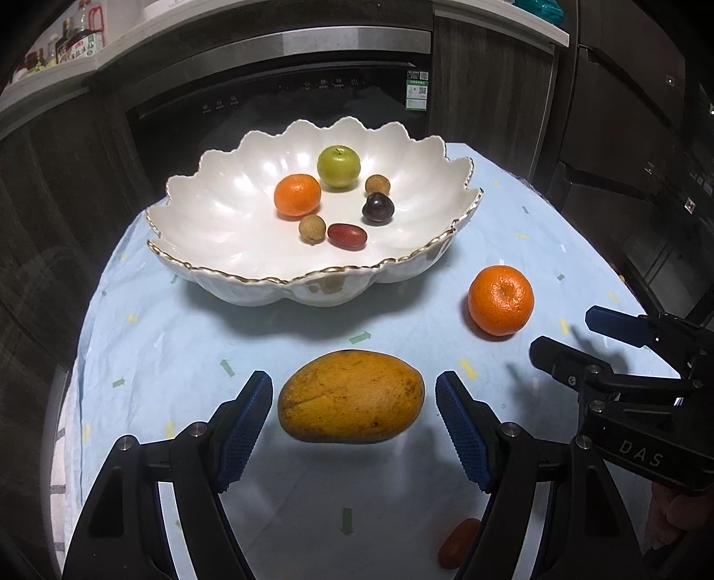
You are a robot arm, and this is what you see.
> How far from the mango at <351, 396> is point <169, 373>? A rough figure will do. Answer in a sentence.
It comes to 0.13 m.
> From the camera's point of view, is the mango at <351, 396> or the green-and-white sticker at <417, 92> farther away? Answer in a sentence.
The green-and-white sticker is deeper.
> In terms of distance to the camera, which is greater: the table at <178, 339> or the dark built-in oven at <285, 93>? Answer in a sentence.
The dark built-in oven is farther.
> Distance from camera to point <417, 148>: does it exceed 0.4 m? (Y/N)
N.
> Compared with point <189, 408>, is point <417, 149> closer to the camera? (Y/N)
N.
